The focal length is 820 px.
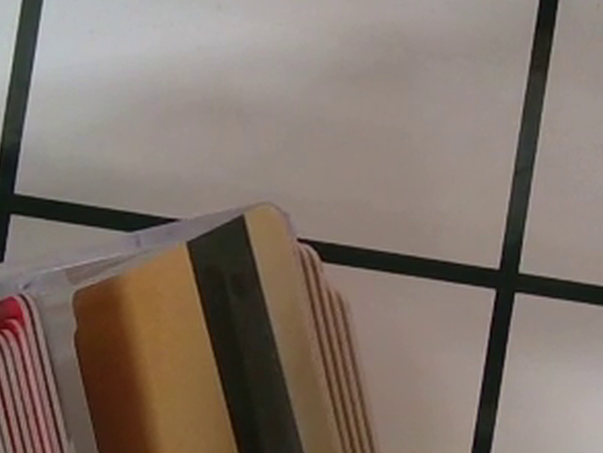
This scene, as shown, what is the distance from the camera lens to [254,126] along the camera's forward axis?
0.16m

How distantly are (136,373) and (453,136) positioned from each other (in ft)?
0.29

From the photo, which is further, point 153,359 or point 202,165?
point 202,165

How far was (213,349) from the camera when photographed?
0.308ft

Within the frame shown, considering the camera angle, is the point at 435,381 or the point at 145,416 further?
the point at 435,381

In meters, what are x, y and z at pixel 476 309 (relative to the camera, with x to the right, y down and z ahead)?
(0.035, 0.017, 0.160)

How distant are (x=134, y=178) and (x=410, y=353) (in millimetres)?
64

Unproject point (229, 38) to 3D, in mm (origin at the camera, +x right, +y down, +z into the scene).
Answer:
(-14, -36, 166)

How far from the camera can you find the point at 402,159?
0.534ft

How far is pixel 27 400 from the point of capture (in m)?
0.10

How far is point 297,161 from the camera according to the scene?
16.3 centimetres

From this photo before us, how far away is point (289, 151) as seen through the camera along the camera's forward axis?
16.3 cm

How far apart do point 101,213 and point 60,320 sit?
2.45 inches

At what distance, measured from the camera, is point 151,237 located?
0.16 metres

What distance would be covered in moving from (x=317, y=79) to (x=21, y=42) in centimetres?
5.7

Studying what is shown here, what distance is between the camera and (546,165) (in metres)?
0.16

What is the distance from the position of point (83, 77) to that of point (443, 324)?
8.5 cm

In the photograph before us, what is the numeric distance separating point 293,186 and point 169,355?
7.1 centimetres

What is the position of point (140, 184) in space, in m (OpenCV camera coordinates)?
(-0.031, -0.008, 0.163)

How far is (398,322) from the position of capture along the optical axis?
0.524ft
